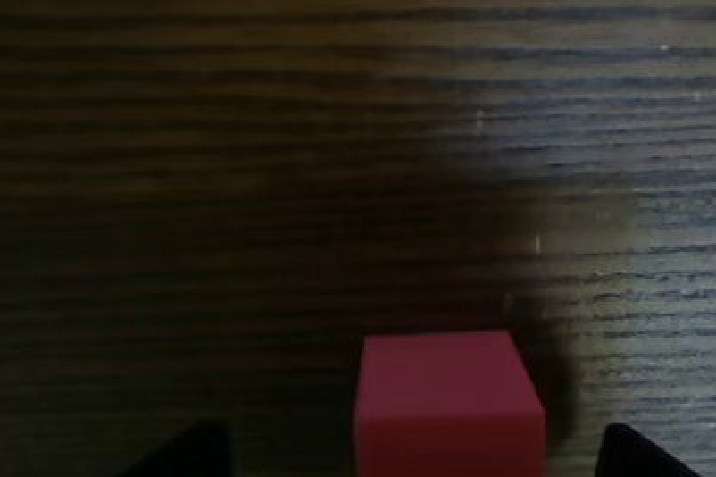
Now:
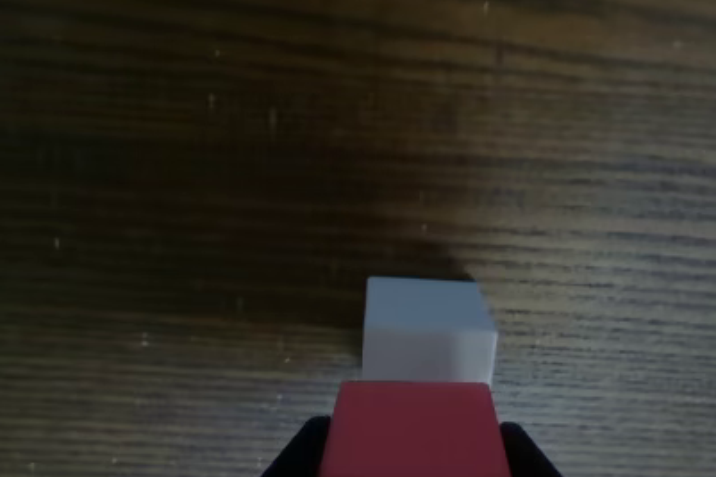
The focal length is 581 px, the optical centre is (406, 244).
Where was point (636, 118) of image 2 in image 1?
out of view
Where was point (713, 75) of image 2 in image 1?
out of view
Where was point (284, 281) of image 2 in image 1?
out of view
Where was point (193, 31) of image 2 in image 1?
out of view
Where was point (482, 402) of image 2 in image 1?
on the gripper
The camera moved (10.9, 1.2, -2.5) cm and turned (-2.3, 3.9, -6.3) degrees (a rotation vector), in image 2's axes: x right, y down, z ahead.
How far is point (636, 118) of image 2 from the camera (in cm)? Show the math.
Match in image 1: out of view, so can't triangulate
Depth ≈ 12.6 cm
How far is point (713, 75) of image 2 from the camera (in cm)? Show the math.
Match in image 1: out of view, so can't triangulate
Depth ≈ 12.4 cm
